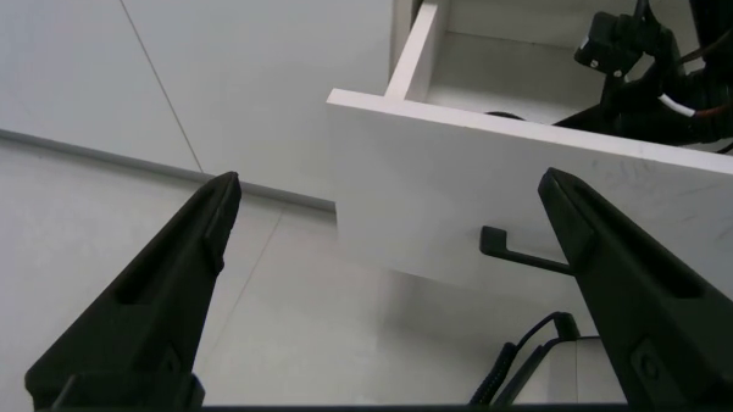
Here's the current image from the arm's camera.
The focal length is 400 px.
Seen from the camera, the surface at <259, 6> lies at a depth of 20.0 inches.
Seen from the camera, the black handle at <494, 243> lies at a depth of 12.8 inches.
Seen from the camera, the surface at <384, 184> lies at a depth of 13.0 inches.
Seen from the camera, the surface at <178, 142> lies at a depth of 29.7 inches.
Seen from the camera, the surface at <129, 209> lies at a depth of 34.1 inches.
Seen from the camera, the surface at <314, 334> lies at a depth of 27.1 inches.
The distance between the lens and the surface at <400, 339> is 26.8 inches.
The 3D distance between the black handle at <494, 243> and the surface at <314, 334> comes to 17.9 inches.
